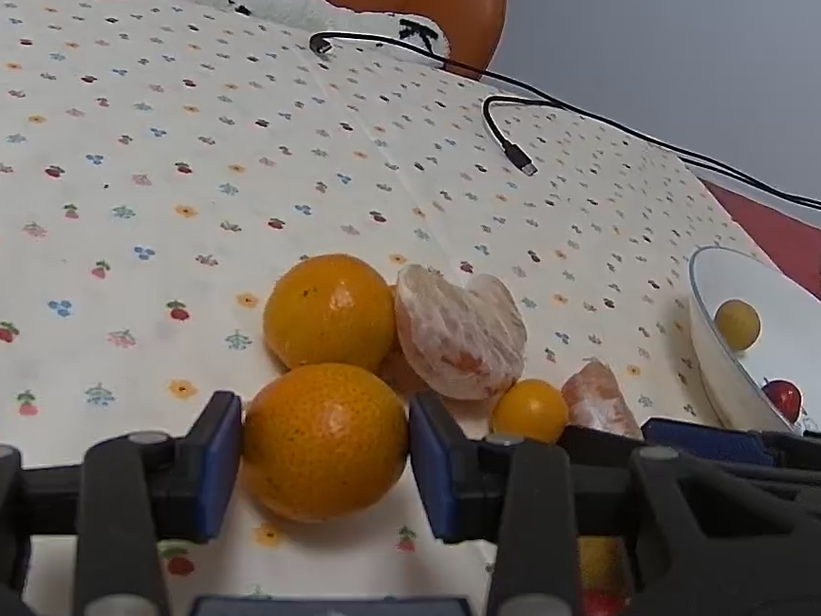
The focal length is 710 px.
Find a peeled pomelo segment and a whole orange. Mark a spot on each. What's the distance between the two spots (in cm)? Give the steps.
Peeled pomelo segment: at (460, 336), depth: about 20.5 cm
Whole orange: at (324, 435), depth: about 14.3 cm
Gap across the image: about 4.2 cm
Depth gap = 20.5 - 14.3 = 6.2 cm
Distance = sqrt(gap across the image^2 + depth gap^2) = sqrt(4.2^2 + 6.2^2) = 7.5 cm
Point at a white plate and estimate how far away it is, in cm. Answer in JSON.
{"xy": [803, 345], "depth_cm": 36.0}
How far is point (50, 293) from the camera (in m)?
0.20
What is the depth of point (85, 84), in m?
0.31
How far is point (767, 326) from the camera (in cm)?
36.3
